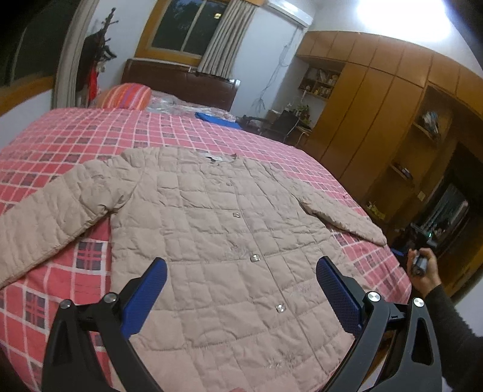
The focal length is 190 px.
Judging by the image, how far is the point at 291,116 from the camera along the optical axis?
2299 millimetres

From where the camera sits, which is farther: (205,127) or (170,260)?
(205,127)

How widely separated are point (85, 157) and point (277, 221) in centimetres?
47.4

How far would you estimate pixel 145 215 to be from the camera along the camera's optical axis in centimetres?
26.6

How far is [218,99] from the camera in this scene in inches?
97.92

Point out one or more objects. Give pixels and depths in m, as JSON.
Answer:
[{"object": "pink plaid bedspread", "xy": [90, 132], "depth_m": 0.395}]

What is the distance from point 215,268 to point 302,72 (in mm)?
3496

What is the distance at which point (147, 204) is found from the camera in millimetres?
284

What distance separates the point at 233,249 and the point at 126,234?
167 mm

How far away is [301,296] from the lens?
0.260 meters

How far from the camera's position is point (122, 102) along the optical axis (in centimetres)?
104.5

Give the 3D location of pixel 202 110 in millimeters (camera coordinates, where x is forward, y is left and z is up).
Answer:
(2114, 494, 1199)

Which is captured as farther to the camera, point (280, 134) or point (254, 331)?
point (280, 134)

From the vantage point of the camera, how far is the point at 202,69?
2.091m

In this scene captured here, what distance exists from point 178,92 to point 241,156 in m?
2.426

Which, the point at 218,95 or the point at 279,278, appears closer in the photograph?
the point at 279,278

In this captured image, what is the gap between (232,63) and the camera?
84.54 inches

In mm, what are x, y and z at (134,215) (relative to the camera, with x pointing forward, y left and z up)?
(254, 166, -17)
